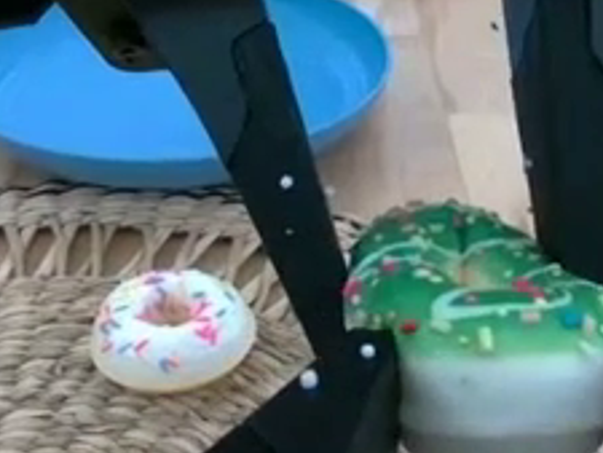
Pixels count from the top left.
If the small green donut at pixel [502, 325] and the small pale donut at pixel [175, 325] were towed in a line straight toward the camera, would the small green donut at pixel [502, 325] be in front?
yes
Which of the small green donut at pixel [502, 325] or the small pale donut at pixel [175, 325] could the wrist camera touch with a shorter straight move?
the small green donut
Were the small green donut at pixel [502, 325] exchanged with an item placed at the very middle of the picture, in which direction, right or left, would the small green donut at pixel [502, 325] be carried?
left
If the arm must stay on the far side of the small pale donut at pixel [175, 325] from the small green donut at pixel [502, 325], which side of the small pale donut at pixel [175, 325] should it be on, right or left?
left
